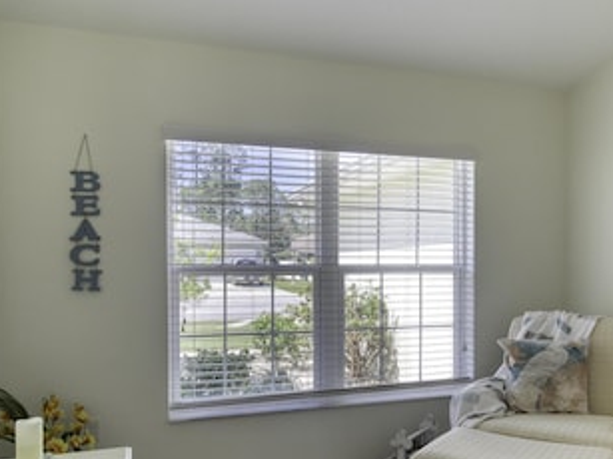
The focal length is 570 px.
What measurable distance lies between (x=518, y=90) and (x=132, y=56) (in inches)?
87.2

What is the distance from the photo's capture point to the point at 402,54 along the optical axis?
3130mm

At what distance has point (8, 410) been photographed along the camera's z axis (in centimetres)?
247

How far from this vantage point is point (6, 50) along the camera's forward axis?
2792 millimetres

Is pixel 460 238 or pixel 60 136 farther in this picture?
pixel 460 238

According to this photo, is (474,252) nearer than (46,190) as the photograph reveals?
No

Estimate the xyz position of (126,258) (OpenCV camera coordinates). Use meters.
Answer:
(-0.84, 0.15, 2.86)

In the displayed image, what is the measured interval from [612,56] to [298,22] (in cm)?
182

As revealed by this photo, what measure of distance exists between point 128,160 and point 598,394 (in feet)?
8.46

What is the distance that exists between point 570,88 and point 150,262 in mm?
2721

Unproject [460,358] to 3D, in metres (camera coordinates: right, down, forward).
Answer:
(0.94, 0.79, 3.36)

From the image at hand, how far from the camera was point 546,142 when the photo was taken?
3533mm

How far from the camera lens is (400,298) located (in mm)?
3279

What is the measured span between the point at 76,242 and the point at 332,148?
1348 mm

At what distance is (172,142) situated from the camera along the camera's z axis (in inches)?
117

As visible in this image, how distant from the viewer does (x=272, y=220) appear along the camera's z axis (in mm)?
3073

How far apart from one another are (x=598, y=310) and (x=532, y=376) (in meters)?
0.87

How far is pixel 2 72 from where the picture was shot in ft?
9.14

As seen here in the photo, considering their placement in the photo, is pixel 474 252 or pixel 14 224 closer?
pixel 14 224

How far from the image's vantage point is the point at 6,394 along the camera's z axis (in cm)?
251

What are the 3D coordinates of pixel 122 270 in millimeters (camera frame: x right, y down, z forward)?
(-860, 204, 2853)
